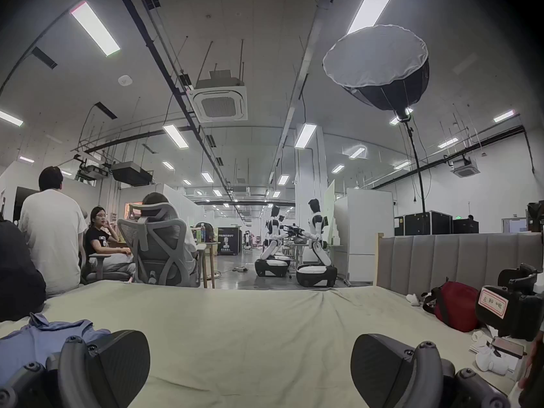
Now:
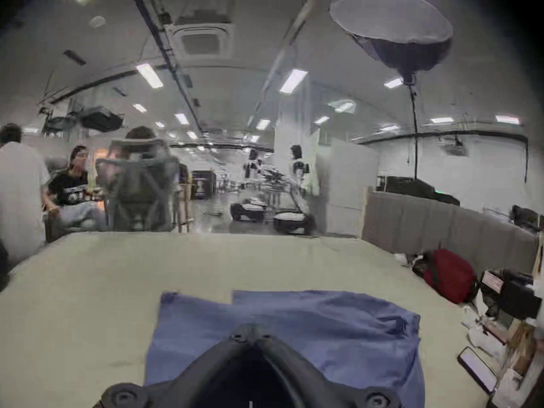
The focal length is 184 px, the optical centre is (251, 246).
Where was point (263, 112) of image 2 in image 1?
[282, 168]
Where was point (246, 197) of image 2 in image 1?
[270, 252]
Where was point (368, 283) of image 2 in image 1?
[371, 328]
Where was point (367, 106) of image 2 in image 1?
[378, 148]
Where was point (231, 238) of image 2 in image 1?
[248, 293]
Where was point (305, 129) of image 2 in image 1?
[322, 180]
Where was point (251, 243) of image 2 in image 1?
[266, 297]
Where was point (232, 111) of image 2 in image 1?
[253, 168]
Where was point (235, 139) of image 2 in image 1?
[258, 195]
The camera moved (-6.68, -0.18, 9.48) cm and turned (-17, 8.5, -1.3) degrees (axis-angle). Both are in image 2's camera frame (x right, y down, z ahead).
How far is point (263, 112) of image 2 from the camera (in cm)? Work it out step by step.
In image 1: (282, 168)
Lens distortion: too large to triangulate
Estimated depth ≈ 564.8 cm
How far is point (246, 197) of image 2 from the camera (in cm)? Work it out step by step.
In image 1: (270, 252)
Lens distortion: small
Corrected for the turn = (270, 252) rotated by (17, -8.5, 1.3) degrees = (243, 196)
Parallax in x = 243 − 246 = -3 px, too small to triangulate
Estimated depth ≈ 380.2 cm
